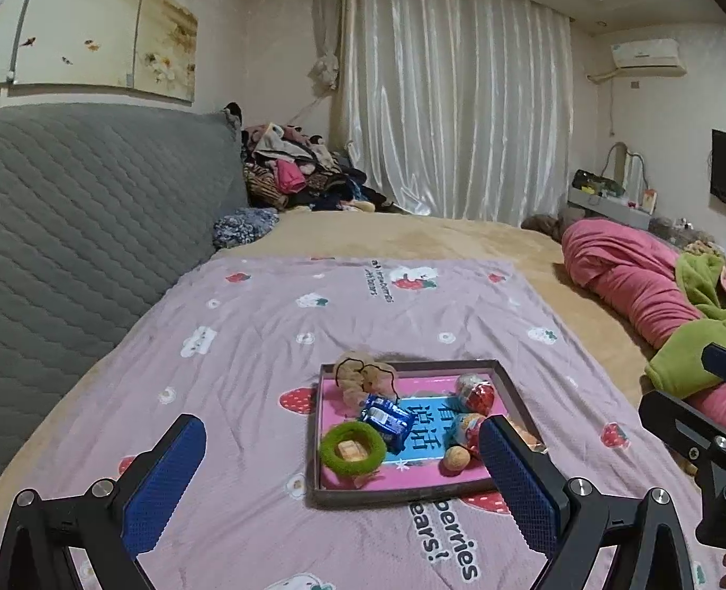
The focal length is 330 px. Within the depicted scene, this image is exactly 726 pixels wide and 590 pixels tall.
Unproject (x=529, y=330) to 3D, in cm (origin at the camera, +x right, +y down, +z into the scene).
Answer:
(36.8, 7.3, 65.3)

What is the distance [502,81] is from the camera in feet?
7.206

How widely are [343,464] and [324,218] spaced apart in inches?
52.46

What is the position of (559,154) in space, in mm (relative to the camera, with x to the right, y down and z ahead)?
(1879, -1380, 2517)

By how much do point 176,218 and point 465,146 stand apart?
2320 mm

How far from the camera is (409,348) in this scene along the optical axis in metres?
0.578

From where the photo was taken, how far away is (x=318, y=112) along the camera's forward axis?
2339 mm

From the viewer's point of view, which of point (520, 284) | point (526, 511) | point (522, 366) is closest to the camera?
point (526, 511)

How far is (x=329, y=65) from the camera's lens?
6.946ft

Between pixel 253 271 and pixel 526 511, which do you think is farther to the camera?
pixel 253 271

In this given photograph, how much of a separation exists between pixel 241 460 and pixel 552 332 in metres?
0.669

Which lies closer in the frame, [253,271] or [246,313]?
[246,313]

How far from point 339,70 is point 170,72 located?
4.922ft

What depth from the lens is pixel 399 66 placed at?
208.4 centimetres

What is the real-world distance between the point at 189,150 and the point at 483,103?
7.665 feet

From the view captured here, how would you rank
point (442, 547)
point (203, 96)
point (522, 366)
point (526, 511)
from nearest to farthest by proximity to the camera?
point (526, 511), point (442, 547), point (522, 366), point (203, 96)

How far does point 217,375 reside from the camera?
490 mm

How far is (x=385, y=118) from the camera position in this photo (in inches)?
89.35

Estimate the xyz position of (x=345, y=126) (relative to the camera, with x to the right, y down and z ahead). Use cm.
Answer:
(-12.2, -132.0, 232.0)

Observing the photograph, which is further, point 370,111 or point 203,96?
point 370,111

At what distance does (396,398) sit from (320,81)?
2.625 m

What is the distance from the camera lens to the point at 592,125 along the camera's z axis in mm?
2365

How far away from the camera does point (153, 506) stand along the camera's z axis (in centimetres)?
6.0
